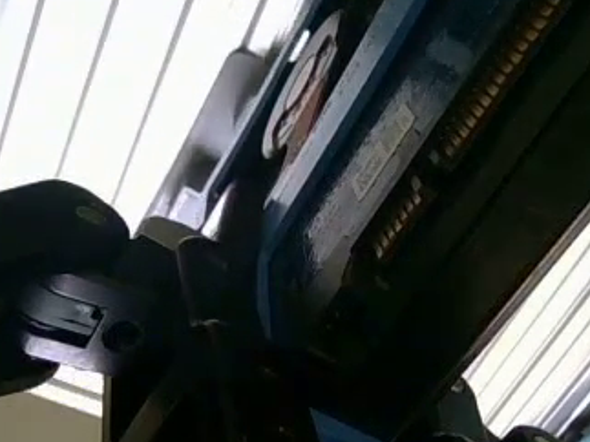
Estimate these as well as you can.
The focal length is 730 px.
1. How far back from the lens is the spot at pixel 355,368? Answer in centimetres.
It's 10.6 cm away.
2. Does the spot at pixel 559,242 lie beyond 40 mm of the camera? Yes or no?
Yes.
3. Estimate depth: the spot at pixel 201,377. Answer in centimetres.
I'd say 9.1 cm.
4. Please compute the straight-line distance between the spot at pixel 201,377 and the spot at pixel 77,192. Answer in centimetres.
Approximately 4.1 cm.
